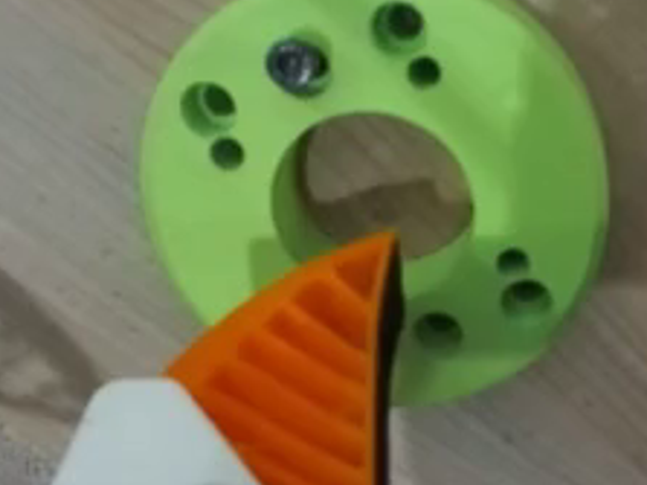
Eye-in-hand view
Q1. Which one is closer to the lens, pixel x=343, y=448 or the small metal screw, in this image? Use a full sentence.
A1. Comparing pixel x=343, y=448 with the small metal screw, the nearer to the camera is pixel x=343, y=448.

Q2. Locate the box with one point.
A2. I can't spot any box.

